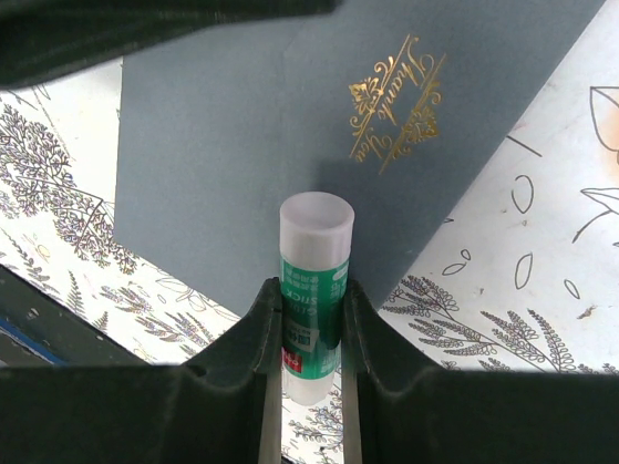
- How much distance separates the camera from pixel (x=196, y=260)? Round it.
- 18 centimetres
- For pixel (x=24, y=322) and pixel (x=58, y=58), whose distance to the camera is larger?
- pixel (x=24, y=322)
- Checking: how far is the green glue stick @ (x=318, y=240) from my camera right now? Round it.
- 11 centimetres
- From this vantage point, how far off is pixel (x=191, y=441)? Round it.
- 3 centimetres
